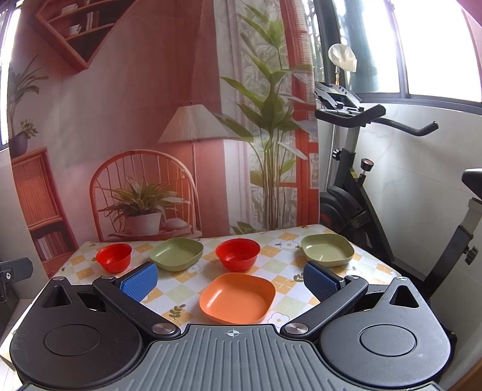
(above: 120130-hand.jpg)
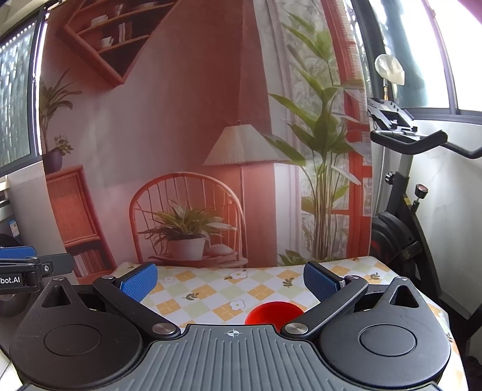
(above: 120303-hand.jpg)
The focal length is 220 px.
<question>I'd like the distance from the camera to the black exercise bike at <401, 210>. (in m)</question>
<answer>~0.70 meters</answer>
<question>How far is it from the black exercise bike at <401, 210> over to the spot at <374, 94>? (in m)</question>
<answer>~0.76 meters</answer>
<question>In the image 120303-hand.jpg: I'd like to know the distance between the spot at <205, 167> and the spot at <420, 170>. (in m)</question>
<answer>~1.01 meters</answer>
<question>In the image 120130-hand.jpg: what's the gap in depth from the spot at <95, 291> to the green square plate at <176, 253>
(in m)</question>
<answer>~0.60 meters</answer>
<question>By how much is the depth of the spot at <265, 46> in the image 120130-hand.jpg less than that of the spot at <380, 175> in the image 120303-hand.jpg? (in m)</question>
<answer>0.35 meters</answer>
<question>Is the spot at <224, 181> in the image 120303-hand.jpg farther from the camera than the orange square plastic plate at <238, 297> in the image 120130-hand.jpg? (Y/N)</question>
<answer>Y</answer>
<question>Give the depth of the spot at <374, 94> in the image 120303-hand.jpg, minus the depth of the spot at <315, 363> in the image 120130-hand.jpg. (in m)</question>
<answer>0.95 meters</answer>
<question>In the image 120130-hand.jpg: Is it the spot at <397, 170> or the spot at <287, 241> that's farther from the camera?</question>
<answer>the spot at <397, 170></answer>
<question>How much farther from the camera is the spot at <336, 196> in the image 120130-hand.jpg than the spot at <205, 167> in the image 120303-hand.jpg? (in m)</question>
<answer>0.21 meters</answer>
